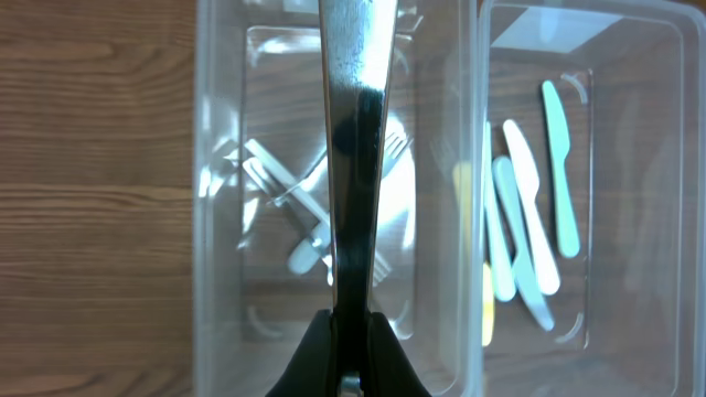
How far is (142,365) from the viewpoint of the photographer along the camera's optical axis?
12.21 inches

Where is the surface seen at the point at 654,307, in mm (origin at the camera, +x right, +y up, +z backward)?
(322, -115, -381)

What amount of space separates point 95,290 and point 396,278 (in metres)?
0.265

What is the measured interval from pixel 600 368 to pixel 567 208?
17.5 centimetres

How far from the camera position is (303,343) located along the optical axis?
0.074 m

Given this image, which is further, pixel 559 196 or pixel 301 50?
pixel 559 196

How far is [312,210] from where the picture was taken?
331 millimetres

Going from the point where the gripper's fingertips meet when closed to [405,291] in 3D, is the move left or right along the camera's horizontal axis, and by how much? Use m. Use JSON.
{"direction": "right", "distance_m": 0.050}

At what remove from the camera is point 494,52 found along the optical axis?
13.32 inches

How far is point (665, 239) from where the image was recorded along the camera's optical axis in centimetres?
38.3

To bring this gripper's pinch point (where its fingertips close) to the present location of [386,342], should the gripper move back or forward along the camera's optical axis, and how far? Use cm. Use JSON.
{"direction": "back", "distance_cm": 2.1}

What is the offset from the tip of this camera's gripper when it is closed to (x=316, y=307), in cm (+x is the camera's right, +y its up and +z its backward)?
(-3.5, -6.6, -23.6)

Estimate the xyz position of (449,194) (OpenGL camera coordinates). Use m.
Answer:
(0.092, 0.005, -0.348)

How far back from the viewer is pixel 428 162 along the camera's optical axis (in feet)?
1.134

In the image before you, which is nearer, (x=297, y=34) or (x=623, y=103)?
(x=297, y=34)

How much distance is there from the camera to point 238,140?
1.058ft

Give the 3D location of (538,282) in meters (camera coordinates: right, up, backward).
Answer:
(0.183, -0.082, -0.353)

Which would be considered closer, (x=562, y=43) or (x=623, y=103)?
(x=562, y=43)

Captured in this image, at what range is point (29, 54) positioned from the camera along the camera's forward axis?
0.983ft

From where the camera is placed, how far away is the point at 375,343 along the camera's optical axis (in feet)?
0.245

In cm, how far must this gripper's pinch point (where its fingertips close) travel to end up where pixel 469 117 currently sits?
20.1

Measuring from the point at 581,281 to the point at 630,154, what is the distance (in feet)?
0.477

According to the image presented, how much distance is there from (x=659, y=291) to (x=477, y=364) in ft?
0.904

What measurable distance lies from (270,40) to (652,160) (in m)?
0.414

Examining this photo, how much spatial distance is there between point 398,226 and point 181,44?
256mm
